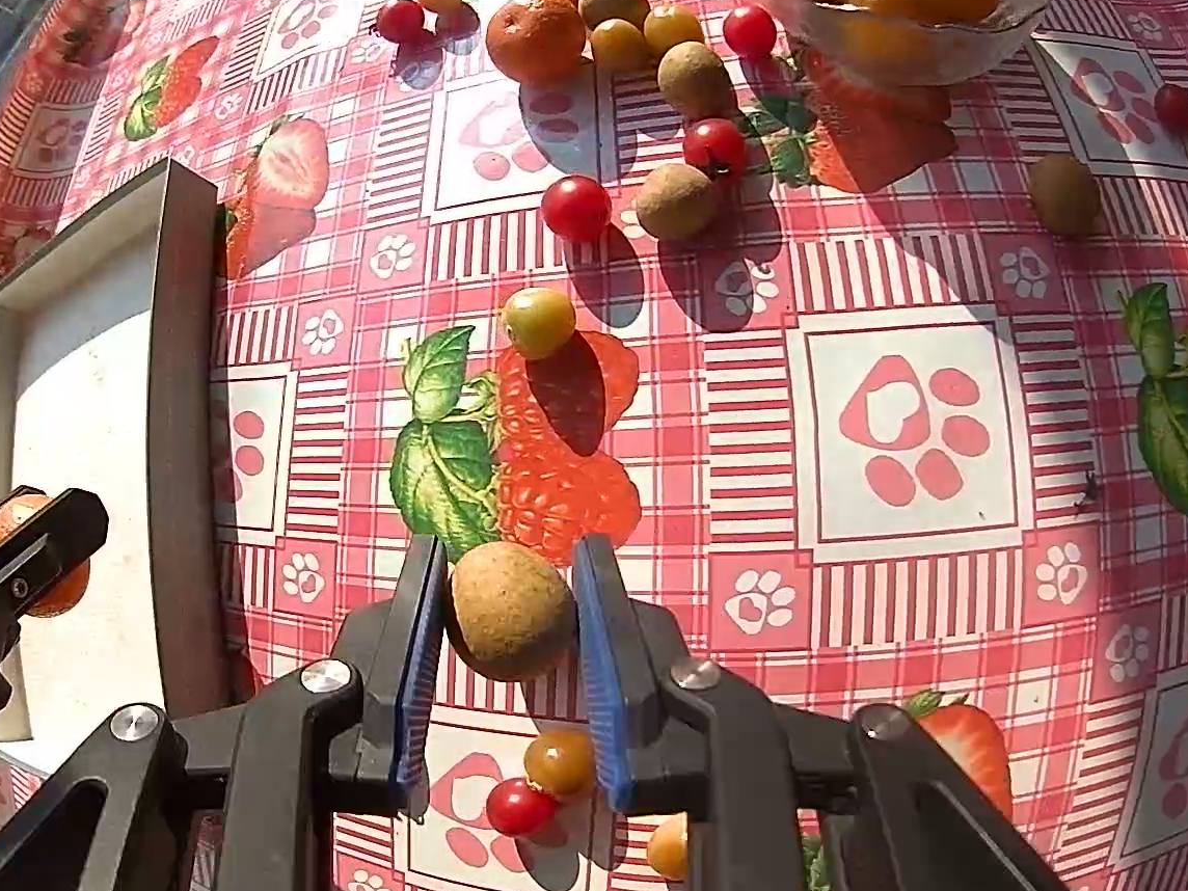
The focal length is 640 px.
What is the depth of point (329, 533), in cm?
22.0
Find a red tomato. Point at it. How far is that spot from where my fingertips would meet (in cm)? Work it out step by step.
Where the fingertips would meet: pixel (510, 570), depth ≈ 12.9 cm
Red tomato: pixel (575, 208), depth ≈ 19.6 cm
Ahead = object depth − fingertip depth = 19.6 − 12.9 = 6.7 cm
Right of the fingertips ≈ 2.1 cm
Down from the fingertips ≈ -9.6 cm
Distance = √(ahead² + right² + down²) = √(6.7² + 2.1² + (-9.6)²) = 11.9 cm
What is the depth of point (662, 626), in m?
0.088
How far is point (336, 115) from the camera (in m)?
0.273
